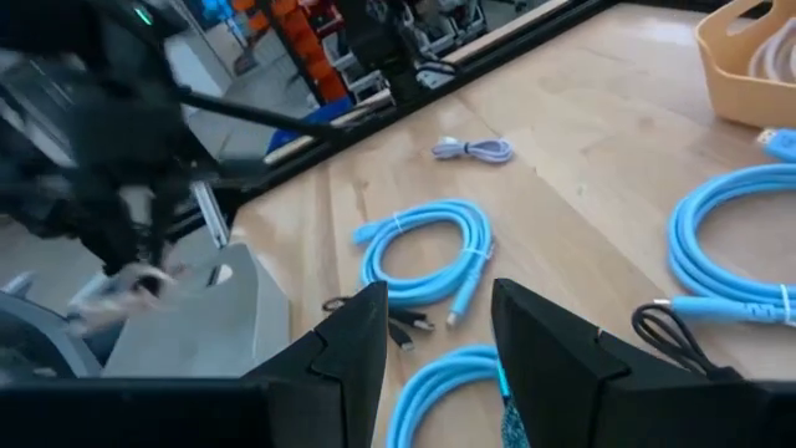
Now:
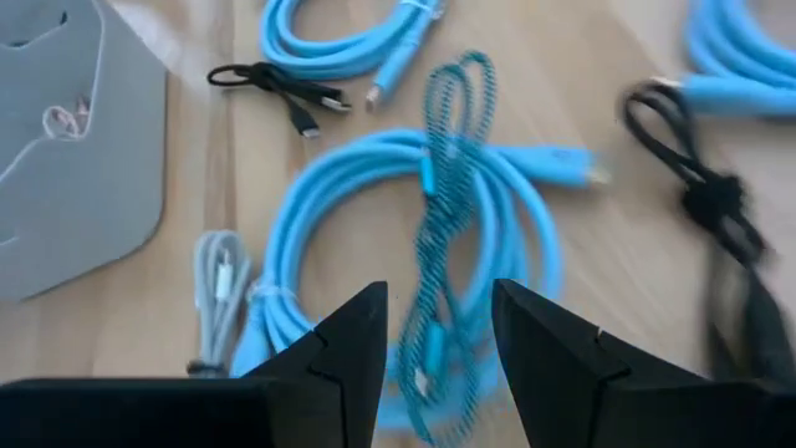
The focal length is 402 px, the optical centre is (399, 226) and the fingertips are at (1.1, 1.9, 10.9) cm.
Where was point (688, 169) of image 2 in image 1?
[690, 360]
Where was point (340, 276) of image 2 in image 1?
out of view
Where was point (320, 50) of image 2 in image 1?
[407, 285]
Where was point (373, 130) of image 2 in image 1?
[453, 343]
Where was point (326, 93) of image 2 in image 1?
[416, 317]
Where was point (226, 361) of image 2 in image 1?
out of view
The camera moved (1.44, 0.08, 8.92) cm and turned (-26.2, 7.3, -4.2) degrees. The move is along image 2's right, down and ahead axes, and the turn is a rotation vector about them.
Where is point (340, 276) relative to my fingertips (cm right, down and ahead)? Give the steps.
In image 1: out of view, so can't triangulate
Depth ≈ 19.9 cm
Right of the camera = (x − centre x) × depth / focal length = (340 − 399) × 19.9 / 402 = -2.9 cm
Down from the camera = (y − centre y) × depth / focal length = (276 − 226) × 19.9 / 402 = 2.5 cm
From the fingertips = (right, down, depth) − fingertips = (-2.9, 2.5, 19.9) − (1.1, 1.9, 10.9) = (-4.0, 0.6, 9.0) cm
If I closed now, would that point be between the fingertips? no
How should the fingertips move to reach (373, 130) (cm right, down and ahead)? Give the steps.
In image 1: (453, 343)
Lens distortion: small
Corrected for the turn = (453, 343) rotated by (26.2, -7.3, 4.2) degrees = (398, 157)
Disparity in y = 157 − 130 = 27 px
Pixels from centre = 157 − 226 = -69 px
Depth = (focal length × move down − pixels from centre × move ahead) / disparity = (402 × 0.08 − (-69) × 8.92) / 27 = (32.16 − (-615.48)) / 27 = 647.64 / 27 = 24.0 cm
Right of the camera = (x − centre x) × depth / focal length = (373 − 399) × 24.0 / 402 = -1.6 cm
Down from the camera = (y − centre y) × depth / focal length = (130 − 226) × 24.0 / 402 = -5.7 cm
From the fingertips = (right, down, depth) − fingertips = (-1.6, -5.7, 24.0) − (1.1, 1.9, 10.9) = (-2.7, -7.6, 13.1) cm
If I closed now, would that point be between the fingertips? no
